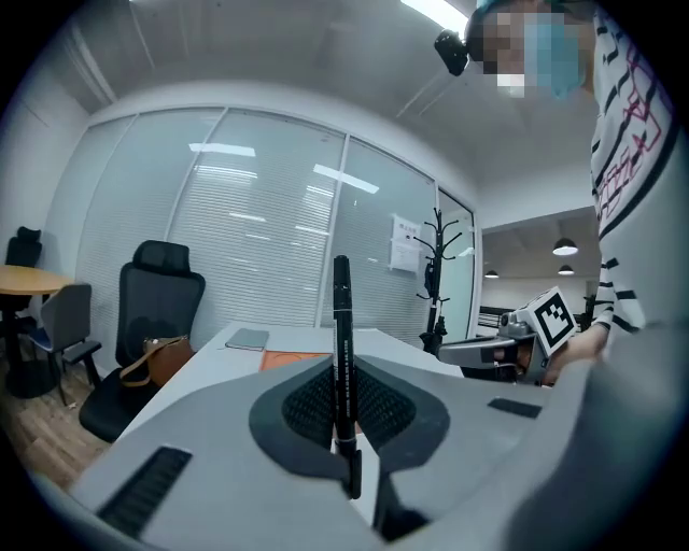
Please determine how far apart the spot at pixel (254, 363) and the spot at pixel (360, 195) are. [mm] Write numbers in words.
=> one thousand three hundred five millimetres
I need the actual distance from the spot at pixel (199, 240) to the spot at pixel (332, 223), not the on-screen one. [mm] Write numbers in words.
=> eight hundred ninety-five millimetres
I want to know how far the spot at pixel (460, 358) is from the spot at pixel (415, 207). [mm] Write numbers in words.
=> one thousand six hundred eighteen millimetres
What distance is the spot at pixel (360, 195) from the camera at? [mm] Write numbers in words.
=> one thousand two hundred fifty millimetres
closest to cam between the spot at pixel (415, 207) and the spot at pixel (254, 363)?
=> the spot at pixel (254, 363)
